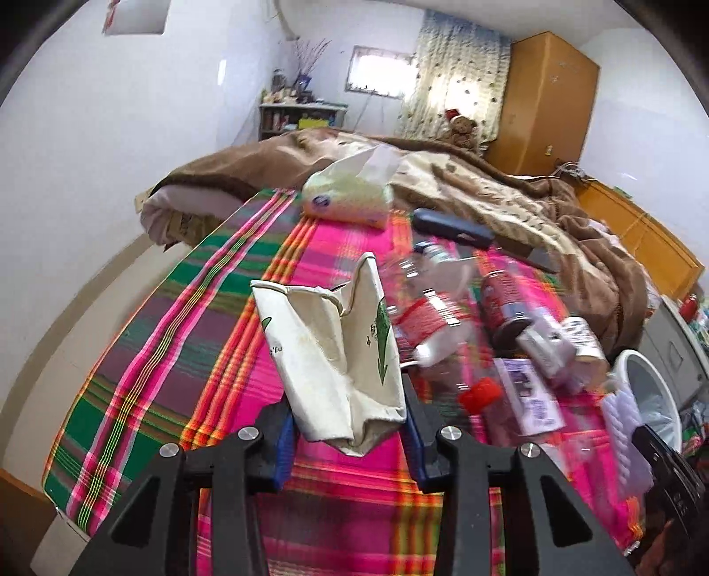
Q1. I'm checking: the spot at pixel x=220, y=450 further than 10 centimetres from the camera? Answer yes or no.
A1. no

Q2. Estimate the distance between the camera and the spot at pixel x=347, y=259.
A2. 33.1 centimetres

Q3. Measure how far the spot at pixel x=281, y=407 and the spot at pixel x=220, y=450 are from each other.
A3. 3.0 centimetres

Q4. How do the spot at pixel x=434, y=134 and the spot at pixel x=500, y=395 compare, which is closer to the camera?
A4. the spot at pixel x=500, y=395

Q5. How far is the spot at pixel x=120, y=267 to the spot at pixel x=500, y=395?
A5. 150.3 centimetres

